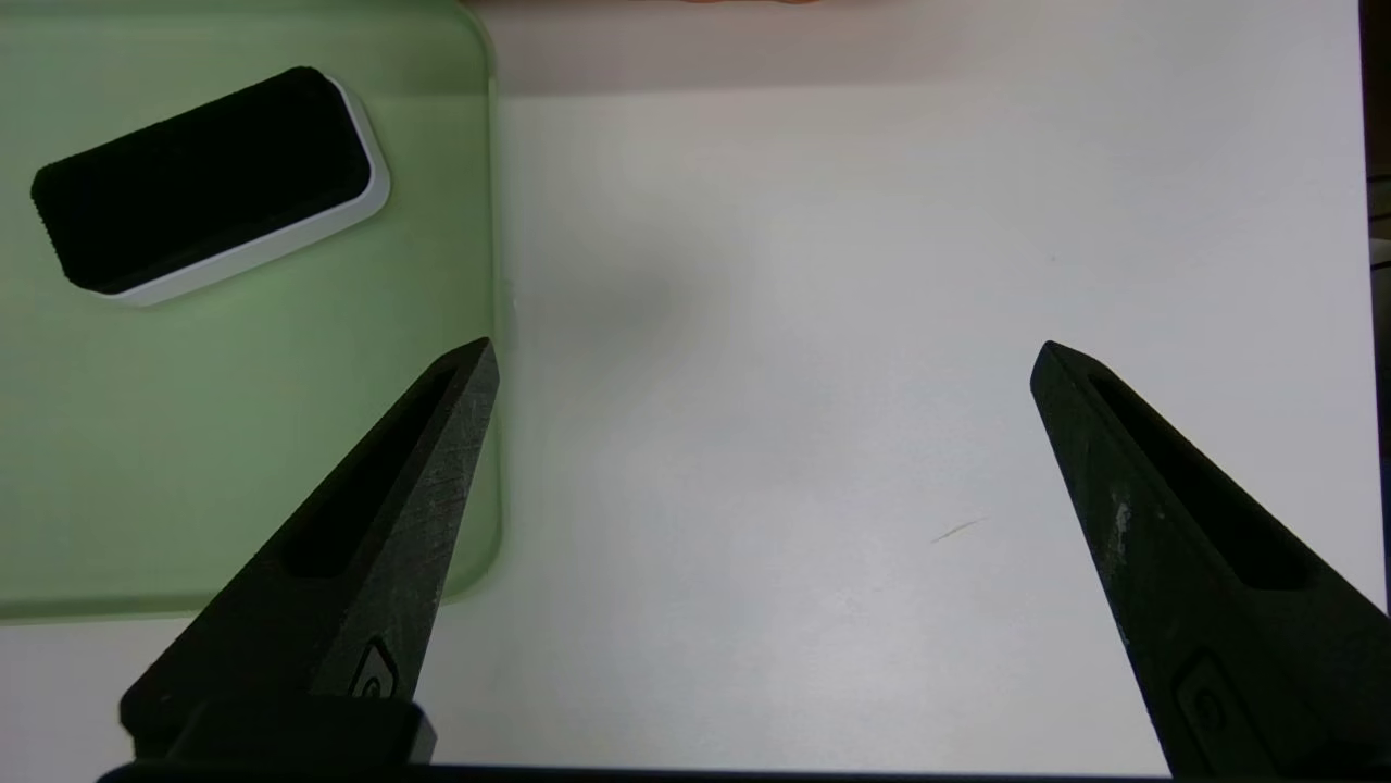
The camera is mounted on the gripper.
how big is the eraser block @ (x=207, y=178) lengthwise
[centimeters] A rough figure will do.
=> about 13 centimeters
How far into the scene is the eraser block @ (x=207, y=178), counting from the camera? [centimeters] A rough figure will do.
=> about 28 centimeters
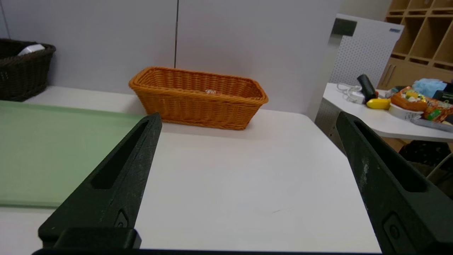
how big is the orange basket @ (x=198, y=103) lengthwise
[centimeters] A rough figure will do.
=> about 25 centimeters
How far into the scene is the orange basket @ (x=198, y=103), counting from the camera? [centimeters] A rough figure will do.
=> about 47 centimeters
